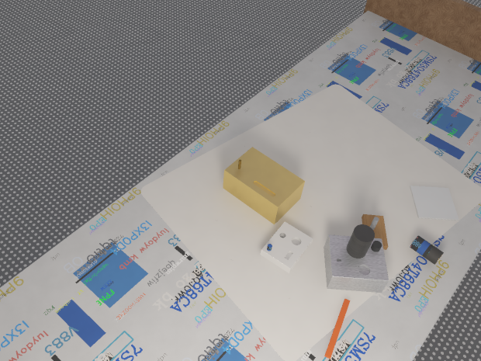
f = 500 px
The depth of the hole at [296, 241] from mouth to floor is 7 millimetres.
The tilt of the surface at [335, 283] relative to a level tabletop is 90 degrees.
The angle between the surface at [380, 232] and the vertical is 90 degrees.
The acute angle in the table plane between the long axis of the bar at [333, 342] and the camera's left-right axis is 65 degrees.
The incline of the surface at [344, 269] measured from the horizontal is 0 degrees.
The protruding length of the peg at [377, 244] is 12 millimetres.
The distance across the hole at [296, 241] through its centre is 17 millimetres.
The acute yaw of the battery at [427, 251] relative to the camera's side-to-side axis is 43 degrees.
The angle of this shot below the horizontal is 50 degrees.
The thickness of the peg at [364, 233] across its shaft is 34 millimetres.
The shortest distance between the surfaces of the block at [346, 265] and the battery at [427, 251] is 61 millimetres.
